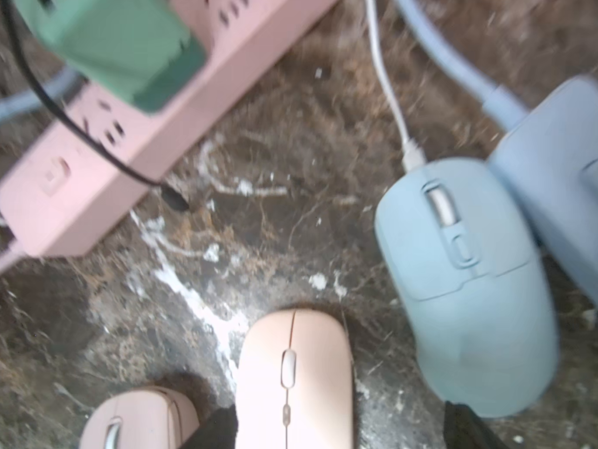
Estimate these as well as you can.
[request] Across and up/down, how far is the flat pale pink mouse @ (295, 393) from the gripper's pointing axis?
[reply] 21 millimeters to the left, then 24 millimeters down
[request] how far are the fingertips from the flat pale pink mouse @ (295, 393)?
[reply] 44 millimeters
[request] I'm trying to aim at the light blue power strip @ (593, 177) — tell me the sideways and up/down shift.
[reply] 96 millimeters to the right, then 63 millimeters up
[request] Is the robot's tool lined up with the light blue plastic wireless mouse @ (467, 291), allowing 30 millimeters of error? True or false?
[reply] false
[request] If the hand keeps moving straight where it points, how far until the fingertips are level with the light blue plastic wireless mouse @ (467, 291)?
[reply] 32 millimeters
